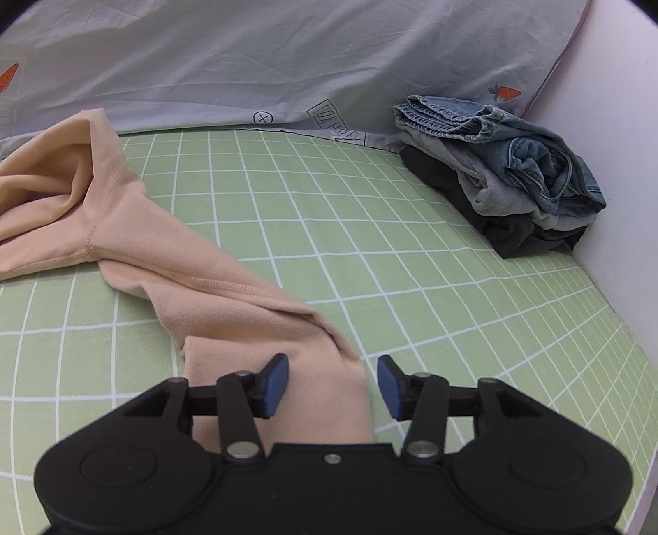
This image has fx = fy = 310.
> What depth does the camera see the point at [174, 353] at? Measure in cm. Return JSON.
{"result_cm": 15.0}
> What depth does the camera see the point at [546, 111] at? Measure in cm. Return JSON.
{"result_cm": 47.0}
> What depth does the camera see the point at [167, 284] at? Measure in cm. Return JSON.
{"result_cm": 15.3}
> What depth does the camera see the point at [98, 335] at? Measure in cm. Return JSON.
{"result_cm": 14.7}
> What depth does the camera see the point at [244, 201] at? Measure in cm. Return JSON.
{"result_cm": 27.8}
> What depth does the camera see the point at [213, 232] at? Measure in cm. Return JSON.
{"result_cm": 23.7}
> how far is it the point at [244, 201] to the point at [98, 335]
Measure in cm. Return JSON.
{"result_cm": 18.2}
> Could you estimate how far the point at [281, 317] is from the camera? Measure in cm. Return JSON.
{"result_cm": 16.2}
